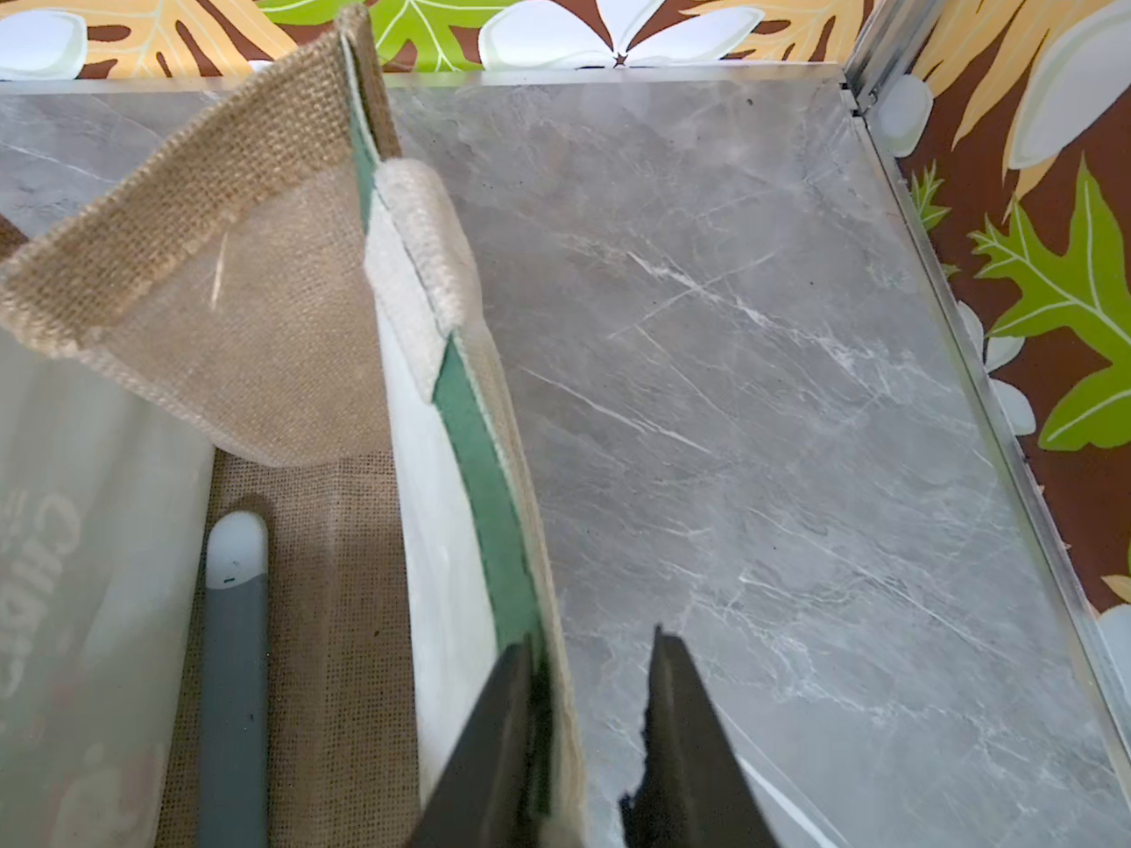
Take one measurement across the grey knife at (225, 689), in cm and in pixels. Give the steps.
Physical size ≈ 2.8 cm
Edges: (201, 689), (266, 689)
Size in the image = 266 - 201 = 65 px
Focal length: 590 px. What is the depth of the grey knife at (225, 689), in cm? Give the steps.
Depth = focal length × physical size / size in the image = 590 × 2.8 / 65 = 25.4 cm
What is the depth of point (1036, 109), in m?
0.39
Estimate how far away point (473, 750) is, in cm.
6.7
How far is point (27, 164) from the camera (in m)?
0.39
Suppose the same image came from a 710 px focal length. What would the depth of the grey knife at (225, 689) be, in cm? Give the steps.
Depth = focal length × physical size / size in the image = 710 × 2.8 / 65 = 30.6 cm
